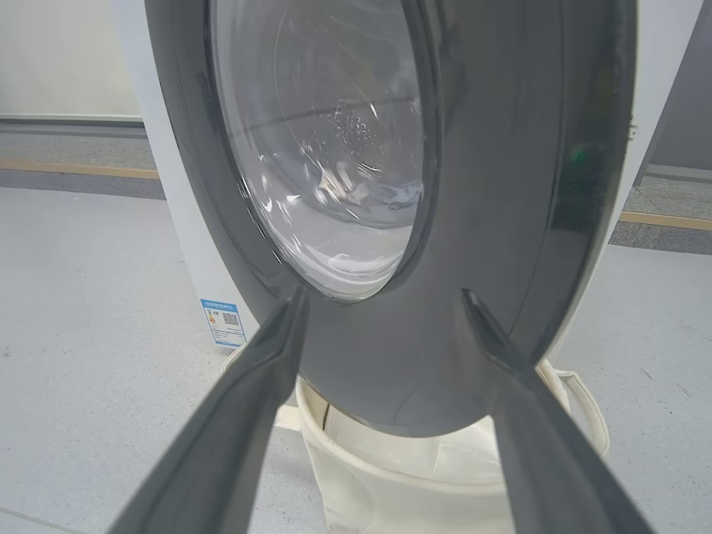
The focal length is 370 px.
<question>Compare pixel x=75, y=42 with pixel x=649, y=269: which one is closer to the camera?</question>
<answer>pixel x=649, y=269</answer>
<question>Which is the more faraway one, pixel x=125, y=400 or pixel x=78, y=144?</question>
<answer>pixel x=78, y=144</answer>
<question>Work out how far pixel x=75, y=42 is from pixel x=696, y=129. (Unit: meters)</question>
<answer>2.18</answer>
